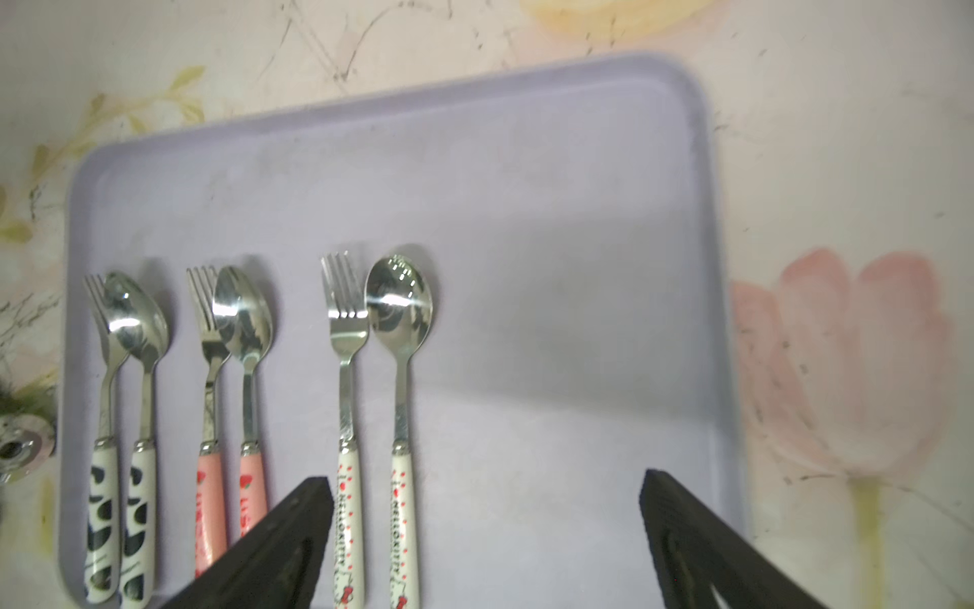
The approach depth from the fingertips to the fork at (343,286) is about 11.9 cm.
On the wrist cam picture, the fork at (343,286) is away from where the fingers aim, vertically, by 0.5 cm up.
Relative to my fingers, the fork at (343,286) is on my left.
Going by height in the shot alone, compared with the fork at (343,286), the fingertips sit lower.
